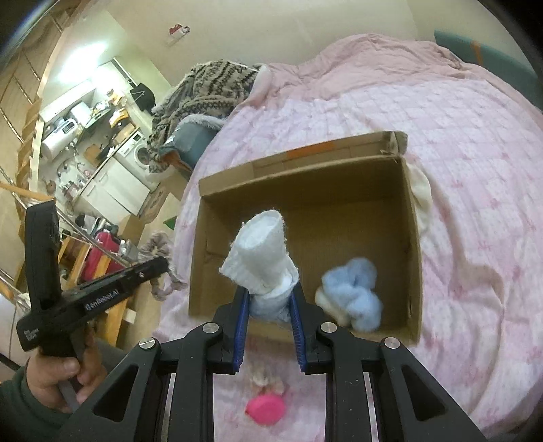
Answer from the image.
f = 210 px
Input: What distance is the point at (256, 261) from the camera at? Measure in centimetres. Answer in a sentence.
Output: The distance between the lens and the point at (256, 261) is 10.0 cm.
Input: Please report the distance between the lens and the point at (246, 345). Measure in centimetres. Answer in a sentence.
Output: The point at (246, 345) has a depth from the camera of 29.1 cm.
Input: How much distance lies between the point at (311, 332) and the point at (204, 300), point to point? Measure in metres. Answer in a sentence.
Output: Taking depth into account, the point at (311, 332) and the point at (204, 300) are 0.249 m apart.
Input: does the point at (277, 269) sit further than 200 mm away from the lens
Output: Nope.
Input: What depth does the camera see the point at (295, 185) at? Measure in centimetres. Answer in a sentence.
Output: The estimated depth of the point at (295, 185) from the camera is 25.6 cm.
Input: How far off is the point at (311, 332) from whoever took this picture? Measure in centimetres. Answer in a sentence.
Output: The depth of the point at (311, 332) is 7.8 cm.
